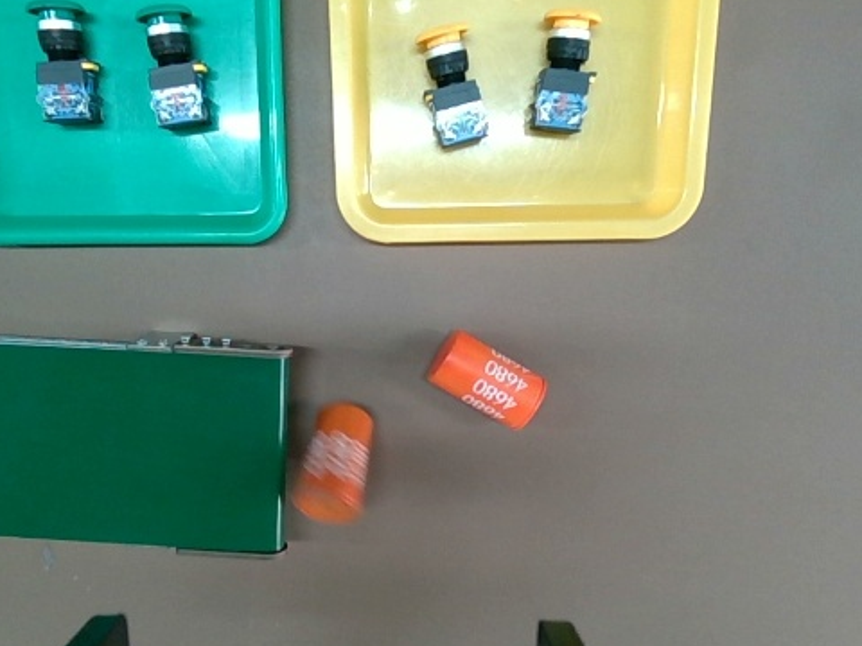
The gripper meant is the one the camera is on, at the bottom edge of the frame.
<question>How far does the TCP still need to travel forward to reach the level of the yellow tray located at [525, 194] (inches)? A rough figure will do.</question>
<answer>Approximately 15 inches.</answer>
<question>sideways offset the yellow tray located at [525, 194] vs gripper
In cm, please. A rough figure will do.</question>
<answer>Roughly 12 centimeters right.</answer>
